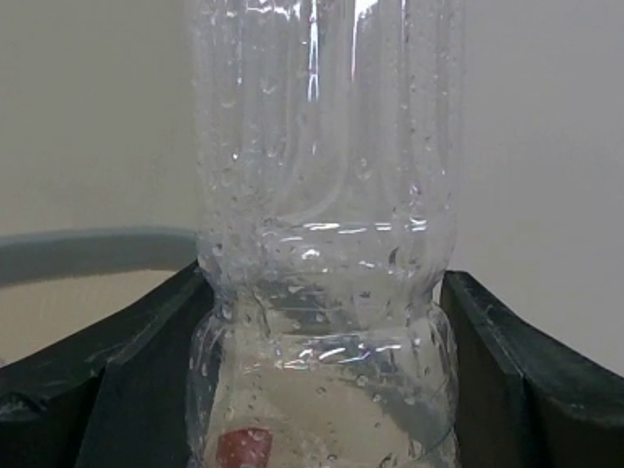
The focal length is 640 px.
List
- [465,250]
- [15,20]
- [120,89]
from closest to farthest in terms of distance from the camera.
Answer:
[15,20] → [120,89] → [465,250]

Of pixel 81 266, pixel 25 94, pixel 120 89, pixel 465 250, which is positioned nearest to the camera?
pixel 81 266

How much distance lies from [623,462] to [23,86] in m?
0.430

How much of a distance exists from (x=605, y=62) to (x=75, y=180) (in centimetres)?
42.4

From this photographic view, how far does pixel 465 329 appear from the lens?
0.376 ft

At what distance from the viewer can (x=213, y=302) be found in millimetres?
139

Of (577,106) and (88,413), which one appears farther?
(577,106)

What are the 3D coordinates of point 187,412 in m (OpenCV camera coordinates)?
(-0.023, 0.033, 0.122)

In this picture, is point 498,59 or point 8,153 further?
point 498,59

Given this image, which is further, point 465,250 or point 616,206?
point 465,250

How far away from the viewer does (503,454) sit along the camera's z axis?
8.7 cm

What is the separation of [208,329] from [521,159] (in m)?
0.464

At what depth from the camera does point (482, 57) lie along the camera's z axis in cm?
54.7

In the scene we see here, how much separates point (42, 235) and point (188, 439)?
0.218m

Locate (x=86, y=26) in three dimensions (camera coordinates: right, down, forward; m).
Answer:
(-0.146, -0.135, 0.419)

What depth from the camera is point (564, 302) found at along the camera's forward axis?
0.541 meters

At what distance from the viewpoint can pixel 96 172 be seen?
50.1cm

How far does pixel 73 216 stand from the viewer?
0.509m

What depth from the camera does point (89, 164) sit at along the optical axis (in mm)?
491

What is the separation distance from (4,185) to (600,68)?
45.4 centimetres

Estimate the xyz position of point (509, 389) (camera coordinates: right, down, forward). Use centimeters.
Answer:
(2.6, 2.0, 8.2)

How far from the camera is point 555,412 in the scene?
6.6 centimetres

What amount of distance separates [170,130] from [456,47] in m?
0.259
